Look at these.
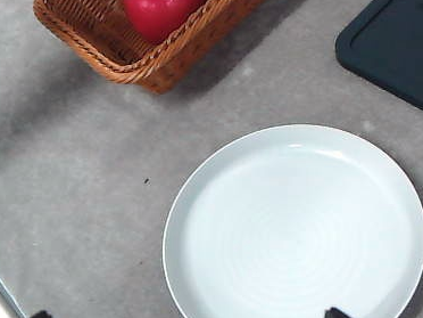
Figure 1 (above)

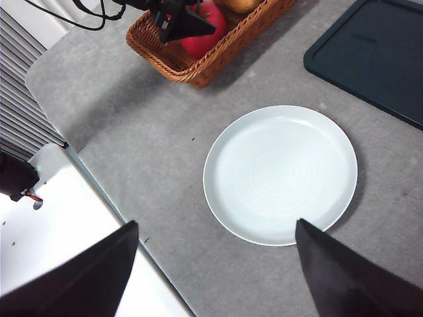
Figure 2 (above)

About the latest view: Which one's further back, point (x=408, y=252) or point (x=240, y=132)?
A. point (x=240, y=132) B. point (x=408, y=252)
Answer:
A
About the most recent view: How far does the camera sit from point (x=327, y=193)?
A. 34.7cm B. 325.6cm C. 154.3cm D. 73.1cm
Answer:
A
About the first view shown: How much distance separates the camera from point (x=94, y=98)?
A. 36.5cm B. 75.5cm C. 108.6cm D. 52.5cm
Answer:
D
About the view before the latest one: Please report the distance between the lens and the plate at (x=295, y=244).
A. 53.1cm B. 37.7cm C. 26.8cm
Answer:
B
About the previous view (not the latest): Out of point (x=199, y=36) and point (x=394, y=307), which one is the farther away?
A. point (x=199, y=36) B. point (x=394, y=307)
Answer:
A
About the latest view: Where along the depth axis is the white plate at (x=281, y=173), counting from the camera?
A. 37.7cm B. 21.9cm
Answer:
A
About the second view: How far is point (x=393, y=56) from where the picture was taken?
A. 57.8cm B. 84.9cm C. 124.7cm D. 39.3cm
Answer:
D
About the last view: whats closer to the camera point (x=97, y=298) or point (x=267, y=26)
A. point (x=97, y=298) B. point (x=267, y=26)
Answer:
A
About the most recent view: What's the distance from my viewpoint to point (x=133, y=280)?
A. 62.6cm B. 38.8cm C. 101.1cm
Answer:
B
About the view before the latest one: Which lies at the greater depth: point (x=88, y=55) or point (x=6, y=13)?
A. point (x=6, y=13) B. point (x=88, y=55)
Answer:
A
